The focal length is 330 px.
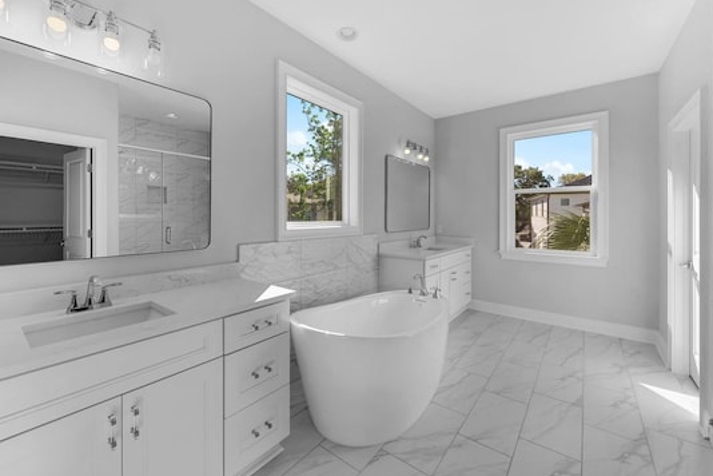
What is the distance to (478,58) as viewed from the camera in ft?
9.41

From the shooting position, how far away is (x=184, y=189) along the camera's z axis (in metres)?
1.67

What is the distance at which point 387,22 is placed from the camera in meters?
2.30

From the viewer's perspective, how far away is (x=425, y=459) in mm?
1720

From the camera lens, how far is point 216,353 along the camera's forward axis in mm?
1315

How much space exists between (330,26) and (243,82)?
0.83 meters

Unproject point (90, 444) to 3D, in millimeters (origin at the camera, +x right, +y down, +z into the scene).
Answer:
(-819, 631, 967)

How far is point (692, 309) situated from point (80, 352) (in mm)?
3720

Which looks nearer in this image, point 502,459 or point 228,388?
point 228,388

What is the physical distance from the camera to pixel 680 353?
268 cm

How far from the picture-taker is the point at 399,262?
3.16m

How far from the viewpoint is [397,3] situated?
2.10 m

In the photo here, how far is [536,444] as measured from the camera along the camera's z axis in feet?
6.08

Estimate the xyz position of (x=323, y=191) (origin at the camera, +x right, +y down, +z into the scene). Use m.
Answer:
(-0.31, -0.42, 2.91)

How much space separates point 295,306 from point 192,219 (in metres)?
0.94

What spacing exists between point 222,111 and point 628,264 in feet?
13.0

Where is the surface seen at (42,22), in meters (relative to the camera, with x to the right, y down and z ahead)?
(-1.25, -0.85, 1.22)

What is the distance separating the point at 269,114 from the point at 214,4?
65 cm

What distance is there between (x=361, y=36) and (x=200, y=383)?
2.51 m

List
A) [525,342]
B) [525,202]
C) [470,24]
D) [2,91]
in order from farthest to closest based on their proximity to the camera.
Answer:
[525,202] → [525,342] → [470,24] → [2,91]

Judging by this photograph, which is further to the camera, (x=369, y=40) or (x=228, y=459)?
(x=369, y=40)

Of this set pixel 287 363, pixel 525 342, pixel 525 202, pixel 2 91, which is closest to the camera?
pixel 2 91

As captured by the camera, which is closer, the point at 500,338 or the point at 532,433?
the point at 532,433
